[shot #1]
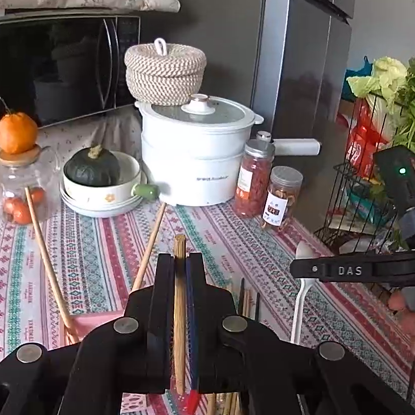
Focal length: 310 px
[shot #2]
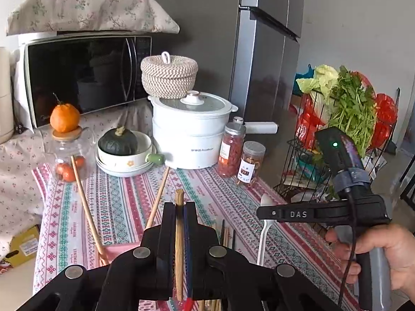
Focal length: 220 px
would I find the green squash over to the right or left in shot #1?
Left.
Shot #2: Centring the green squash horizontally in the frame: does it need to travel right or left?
Right.
